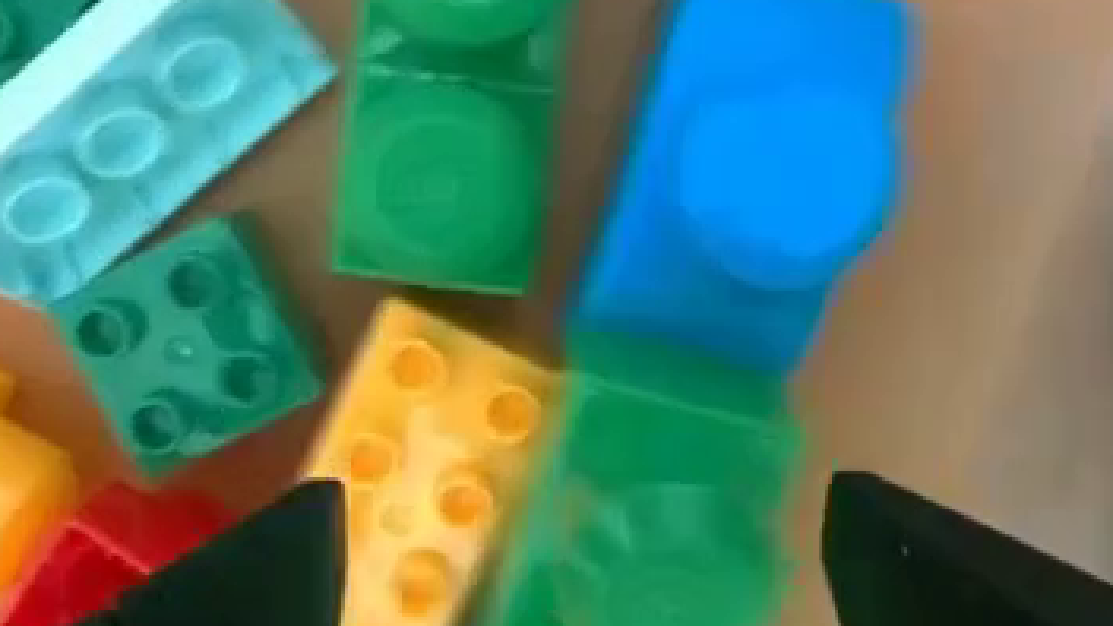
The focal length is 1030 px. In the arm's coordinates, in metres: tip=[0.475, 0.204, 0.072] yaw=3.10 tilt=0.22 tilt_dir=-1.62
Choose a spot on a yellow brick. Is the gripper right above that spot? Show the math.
Yellow brick: at (418, 494)
Where the gripper would land: (568, 468)
Gap right in the picture: about -0.021 m
Gap up in the picture: about -0.012 m
Picture right, in the arm's axes = (cos(yaw), sin(yaw)) = (cos(3.10), sin(3.10)) = (-0.999, 0.042)
Picture up, in the arm's axes = (-sin(yaw), cos(yaw)) = (-0.042, -0.999)
Move = gap right * picture right + gap up * picture up = -0.021 * (-0.999, 0.042) + (-0.012) * (-0.042, -0.999) = (0.021, 0.011) m
New position = tip + move = (0.475, 0.204) + (0.021, 0.011) = (0.496, 0.215) m
Length of the move = sqrt(0.021^2 + 0.011^2) = 0.024 m
Lined up (within 0.02 m)? 0.024 >= 0.02, so no
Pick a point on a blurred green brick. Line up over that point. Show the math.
Blurred green brick: at (621, 586)
Where the gripper would land: (568, 468)
Gap right in the picture: about 0.005 m
Gap up in the picture: about -0.012 m
Picture right, in the arm's axes = (cos(yaw), sin(yaw)) = (cos(3.10), sin(3.10)) = (-0.999, 0.042)
Picture up, in the arm's axes = (-sin(yaw), cos(yaw)) = (-0.042, -0.999)
Move = gap right * picture right + gap up * picture up = 0.005 * (-0.999, 0.042) + (-0.012) * (-0.042, -0.999) = (-0.004, 0.012) m
New position = tip + move = (0.475, 0.204) + (-0.004, 0.012) = (0.471, 0.216) m
Length of the move = sqrt((-0.004)^2 + 0.012^2) = 0.013 m
Lined up before the move (within 0.02 m)? 0.013 < 0.02, so yes
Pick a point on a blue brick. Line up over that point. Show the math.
Blue brick: at (747, 143)
Where the gripper would land: (568, 468)
Gap right in the picture: about 0.019 m
Gap up in the picture: about 0.039 m
Picture right, in the arm's axes = (cos(yaw), sin(yaw)) = (cos(3.10), sin(3.10)) = (-0.999, 0.042)
Picture up, in the arm's axes = (-sin(yaw), cos(yaw)) = (-0.042, -0.999)
Move = gap right * picture right + gap up * picture up = 0.019 * (-0.999, 0.042) + 0.039 * (-0.042, -0.999) = (-0.021, -0.038) m
New position = tip + move = (0.475, 0.204) + (-0.021, -0.038) = (0.454, 0.166) m
Length of the move = sqrt((-0.021)^2 + (-0.038)^2) = 0.043 m
Lined up before the move (within 0.02 m)? 0.043 >= 0.02, so no
